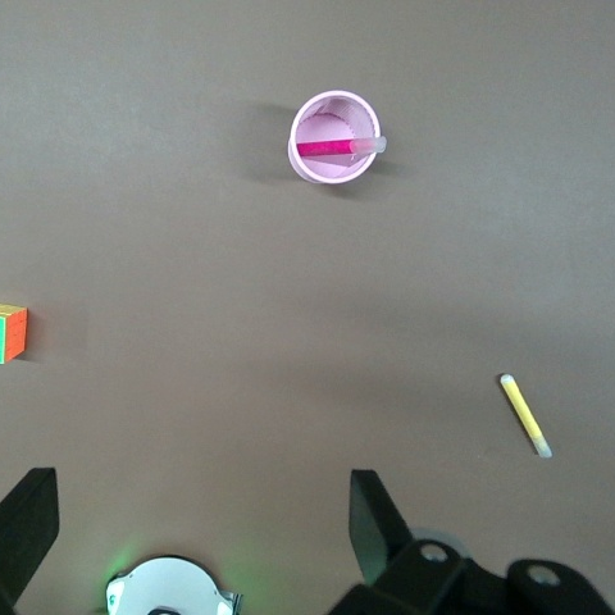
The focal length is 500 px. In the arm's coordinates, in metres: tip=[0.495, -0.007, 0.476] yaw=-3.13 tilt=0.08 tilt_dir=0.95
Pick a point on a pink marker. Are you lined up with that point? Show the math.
Pink marker: pixel (347, 146)
Where the gripper would land: (244, 306)
Error right in the image ≈ 0.113 m
Error up in the image ≈ 0.179 m
Image right, in the arm's axes = (cos(yaw), sin(yaw)) = (cos(-3.13), sin(-3.13)) = (-1.000, -0.012)
Image up, in the arm's axes = (-sin(yaw), cos(yaw)) = (0.012, -1.000)
Move = error right * image right + error up * image up = 0.113 * (-1.000, -0.012) + 0.179 * (0.012, -1.000) = (-0.111, -0.180) m
Goal = tip + move = (0.495, -0.007) + (-0.111, -0.180) = (0.384, -0.187) m
Distance to move = sqrt((-0.111)^2 + (-0.180)^2) = 0.211 m
Lined up (within 0.02 m)? 0.211 >= 0.02, so no
